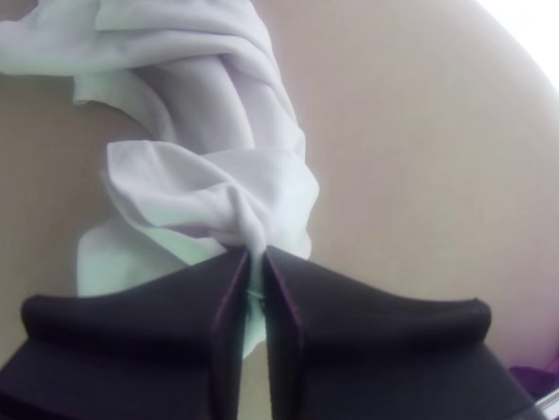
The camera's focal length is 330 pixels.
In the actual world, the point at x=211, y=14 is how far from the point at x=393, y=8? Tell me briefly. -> Around 209 mm.
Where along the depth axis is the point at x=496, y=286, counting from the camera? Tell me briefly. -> Roughly 239 mm.
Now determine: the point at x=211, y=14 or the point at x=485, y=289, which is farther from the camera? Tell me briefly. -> The point at x=485, y=289.
